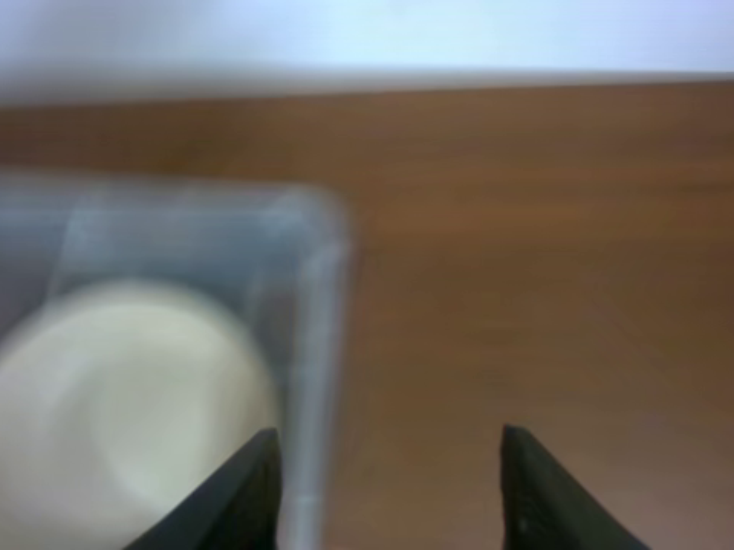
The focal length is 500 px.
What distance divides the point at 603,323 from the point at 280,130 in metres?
0.31

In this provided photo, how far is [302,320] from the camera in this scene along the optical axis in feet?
1.27

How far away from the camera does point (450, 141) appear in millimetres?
414

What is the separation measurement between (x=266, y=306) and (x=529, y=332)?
20.3cm

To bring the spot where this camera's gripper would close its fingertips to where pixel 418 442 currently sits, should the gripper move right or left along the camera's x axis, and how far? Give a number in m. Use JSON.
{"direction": "right", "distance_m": 0.035}

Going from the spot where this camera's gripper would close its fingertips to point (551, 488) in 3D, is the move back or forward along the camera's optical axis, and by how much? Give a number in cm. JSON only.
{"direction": "back", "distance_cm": 2.6}

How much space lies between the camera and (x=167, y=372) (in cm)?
36.5

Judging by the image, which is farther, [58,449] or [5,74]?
[5,74]

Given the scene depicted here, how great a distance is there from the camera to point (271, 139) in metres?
0.43

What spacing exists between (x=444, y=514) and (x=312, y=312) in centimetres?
17.4

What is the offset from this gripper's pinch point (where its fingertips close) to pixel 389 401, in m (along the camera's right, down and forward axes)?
(0.015, 0.059, 0.274)

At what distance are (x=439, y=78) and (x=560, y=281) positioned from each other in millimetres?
203

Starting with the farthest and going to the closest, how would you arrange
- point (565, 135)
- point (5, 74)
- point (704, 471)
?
point (5, 74), point (565, 135), point (704, 471)

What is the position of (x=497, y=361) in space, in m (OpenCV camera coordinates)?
(0.098, 0.064, 0.367)

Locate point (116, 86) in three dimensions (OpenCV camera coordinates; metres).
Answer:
(-0.230, -0.174, 0.460)

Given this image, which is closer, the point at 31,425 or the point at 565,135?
the point at 31,425

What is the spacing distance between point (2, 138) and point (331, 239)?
32.3 centimetres

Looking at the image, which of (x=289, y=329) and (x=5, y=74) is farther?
(x=5, y=74)

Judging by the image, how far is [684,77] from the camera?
1.341 ft

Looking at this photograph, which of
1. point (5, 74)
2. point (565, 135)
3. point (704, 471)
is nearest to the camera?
point (704, 471)

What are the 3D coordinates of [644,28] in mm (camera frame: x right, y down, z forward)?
(220, -196, 383)

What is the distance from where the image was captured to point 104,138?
1.466ft

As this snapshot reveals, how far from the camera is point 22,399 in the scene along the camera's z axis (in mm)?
350

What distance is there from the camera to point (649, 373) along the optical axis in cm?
35.5

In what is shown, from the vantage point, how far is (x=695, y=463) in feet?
1.11

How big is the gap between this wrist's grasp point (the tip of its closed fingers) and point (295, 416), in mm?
291

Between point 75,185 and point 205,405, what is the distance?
234mm
